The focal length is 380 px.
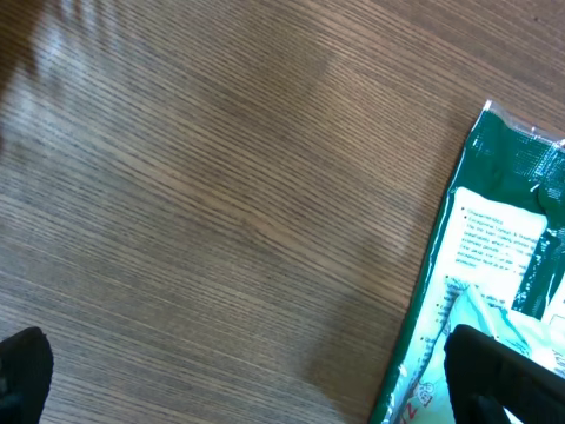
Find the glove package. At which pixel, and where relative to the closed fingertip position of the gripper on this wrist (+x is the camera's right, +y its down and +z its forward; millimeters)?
(532, 271), offset (143, -2, 121)

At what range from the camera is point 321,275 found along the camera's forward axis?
19.9 centimetres

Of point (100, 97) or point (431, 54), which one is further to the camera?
point (431, 54)

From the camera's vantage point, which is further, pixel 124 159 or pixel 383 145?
pixel 383 145

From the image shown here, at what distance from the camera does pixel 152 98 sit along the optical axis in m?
0.176

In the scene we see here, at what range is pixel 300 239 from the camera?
0.195 metres

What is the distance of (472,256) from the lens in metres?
0.210

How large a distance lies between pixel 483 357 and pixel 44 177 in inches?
7.07

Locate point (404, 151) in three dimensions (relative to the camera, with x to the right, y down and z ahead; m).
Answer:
(0.063, -0.032, 0.204)

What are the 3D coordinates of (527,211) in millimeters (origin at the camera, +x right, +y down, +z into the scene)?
(131, 0, 215)

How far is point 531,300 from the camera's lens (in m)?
0.216

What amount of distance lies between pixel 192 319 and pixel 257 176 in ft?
0.255

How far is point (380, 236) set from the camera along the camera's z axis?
20.4 cm

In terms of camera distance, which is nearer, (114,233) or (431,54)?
(114,233)

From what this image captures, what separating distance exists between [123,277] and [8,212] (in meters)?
0.060

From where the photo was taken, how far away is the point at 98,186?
173 millimetres

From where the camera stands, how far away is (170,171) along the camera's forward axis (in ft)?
0.588

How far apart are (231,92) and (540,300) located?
7.78 inches
